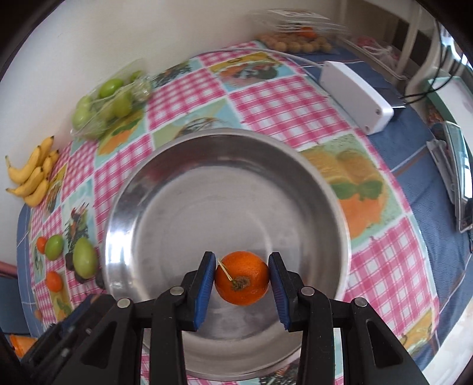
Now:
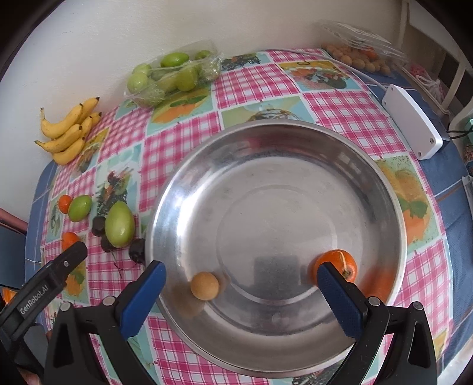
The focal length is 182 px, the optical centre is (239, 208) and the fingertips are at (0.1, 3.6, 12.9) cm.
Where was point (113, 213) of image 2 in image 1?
[77, 249]
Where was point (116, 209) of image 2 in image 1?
[80, 245]
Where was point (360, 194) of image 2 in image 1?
[291, 190]
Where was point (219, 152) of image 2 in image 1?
[148, 177]
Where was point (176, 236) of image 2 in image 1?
[125, 263]
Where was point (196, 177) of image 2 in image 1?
[132, 205]
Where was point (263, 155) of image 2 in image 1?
[188, 170]
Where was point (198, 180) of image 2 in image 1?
[135, 207]
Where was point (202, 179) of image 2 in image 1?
[138, 206]
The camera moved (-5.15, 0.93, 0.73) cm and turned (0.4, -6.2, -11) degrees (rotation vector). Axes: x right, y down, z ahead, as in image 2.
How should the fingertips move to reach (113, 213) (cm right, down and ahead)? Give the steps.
In image 1: (77, 249)
Lens distortion: too large to triangulate
Depth by eye ~ 17.3 cm
Right of the camera ~ -14.6 cm
Down from the camera ~ 0.6 cm
From the fingertips = (right, down, depth) - fingertips = (-14.6, 0.6, 17.3) - (0.1, 3.6, 12.9) = (-14.7, -3.0, 4.4) cm
Between the fingers? no
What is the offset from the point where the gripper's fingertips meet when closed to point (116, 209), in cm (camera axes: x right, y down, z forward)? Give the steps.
In image 1: (80, 245)
Lens distortion: too large to triangulate
Depth by eye ~ 17.6 cm
Right of the camera ~ -14.3 cm
Down from the camera ~ 0.1 cm
From the fingertips = (right, down, depth) - fingertips = (-14.3, 0.1, 17.6) - (0.1, 3.6, 12.9) = (-14.4, -3.5, 4.7) cm
Between the fingers? no
